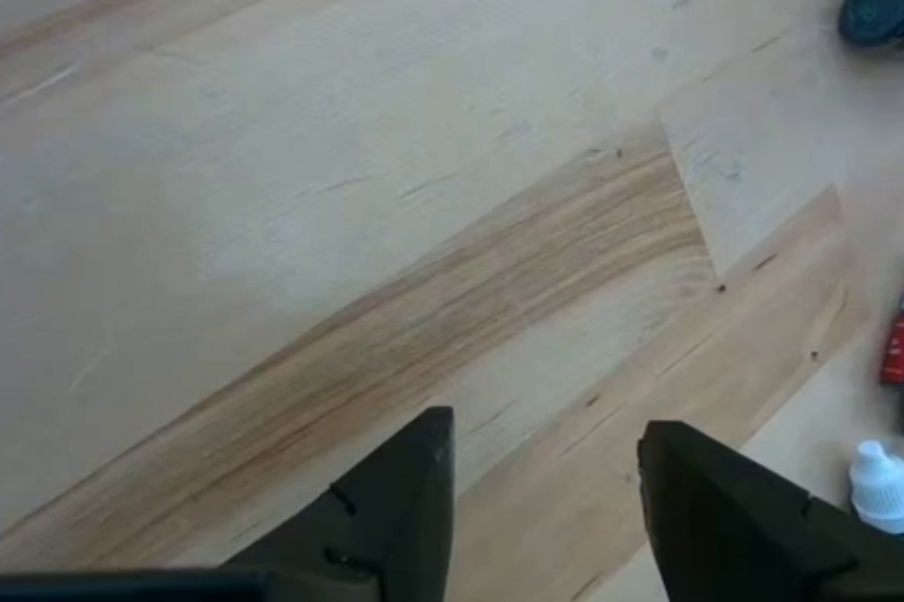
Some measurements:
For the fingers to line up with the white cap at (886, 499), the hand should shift 9.7 cm right.
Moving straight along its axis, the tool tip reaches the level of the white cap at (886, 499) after 5.5 cm.
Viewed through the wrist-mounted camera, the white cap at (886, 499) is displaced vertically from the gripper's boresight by 5.1 cm down.
